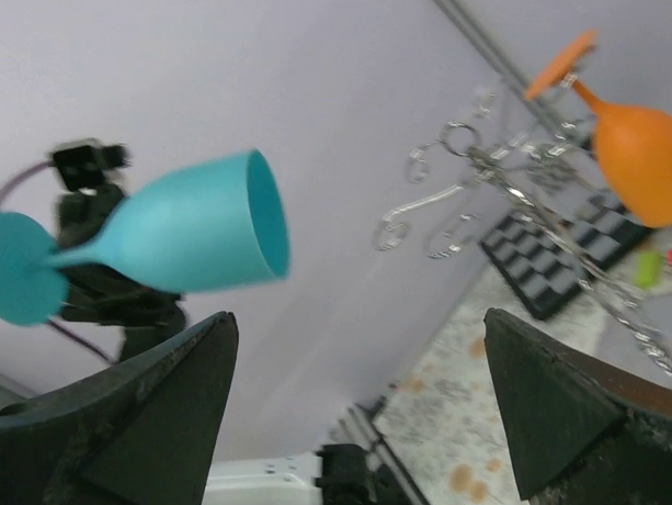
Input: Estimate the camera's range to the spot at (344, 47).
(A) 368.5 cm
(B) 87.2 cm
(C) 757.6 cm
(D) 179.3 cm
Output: B
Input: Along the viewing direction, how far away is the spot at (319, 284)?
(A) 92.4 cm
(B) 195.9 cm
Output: A
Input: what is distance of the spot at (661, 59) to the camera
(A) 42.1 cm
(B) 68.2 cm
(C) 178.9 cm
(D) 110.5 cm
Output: B
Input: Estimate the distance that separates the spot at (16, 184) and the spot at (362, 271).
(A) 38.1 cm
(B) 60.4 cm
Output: B
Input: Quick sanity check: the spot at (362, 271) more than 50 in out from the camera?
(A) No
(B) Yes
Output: A
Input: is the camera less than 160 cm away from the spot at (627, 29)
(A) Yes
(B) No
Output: A
